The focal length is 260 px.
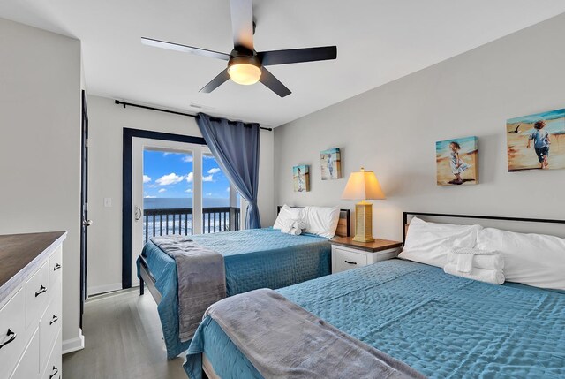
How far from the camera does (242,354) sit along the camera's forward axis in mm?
1075

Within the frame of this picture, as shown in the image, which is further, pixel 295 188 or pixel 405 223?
pixel 295 188

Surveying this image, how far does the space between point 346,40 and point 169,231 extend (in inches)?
149

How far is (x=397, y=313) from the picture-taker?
52.2 inches

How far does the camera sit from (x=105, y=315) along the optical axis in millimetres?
2713

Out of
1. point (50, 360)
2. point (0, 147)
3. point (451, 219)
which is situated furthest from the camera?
point (451, 219)

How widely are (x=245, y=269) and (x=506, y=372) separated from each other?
187 centimetres

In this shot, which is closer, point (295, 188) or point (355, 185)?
point (355, 185)

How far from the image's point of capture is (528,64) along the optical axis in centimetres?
199

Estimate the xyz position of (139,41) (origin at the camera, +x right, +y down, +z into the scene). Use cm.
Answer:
(-122, -126, 219)

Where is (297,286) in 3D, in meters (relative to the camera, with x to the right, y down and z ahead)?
(0.10, 0.65, 1.71)

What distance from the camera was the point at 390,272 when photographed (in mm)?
1976

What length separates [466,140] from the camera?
2.27 meters

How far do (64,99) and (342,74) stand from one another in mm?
2565

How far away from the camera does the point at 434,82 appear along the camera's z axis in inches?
100

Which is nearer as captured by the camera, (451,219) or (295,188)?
(451,219)

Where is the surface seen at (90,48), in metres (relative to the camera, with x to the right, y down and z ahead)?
(-1.70, -1.25, 2.28)

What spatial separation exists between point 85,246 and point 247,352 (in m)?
2.65

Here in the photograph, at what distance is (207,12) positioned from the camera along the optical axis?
1.84 m

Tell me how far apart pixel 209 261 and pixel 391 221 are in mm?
2005

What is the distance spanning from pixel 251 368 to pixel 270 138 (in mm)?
4284

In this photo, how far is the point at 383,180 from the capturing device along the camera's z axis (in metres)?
3.01

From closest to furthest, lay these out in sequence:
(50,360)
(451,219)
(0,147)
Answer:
(50,360) < (0,147) < (451,219)
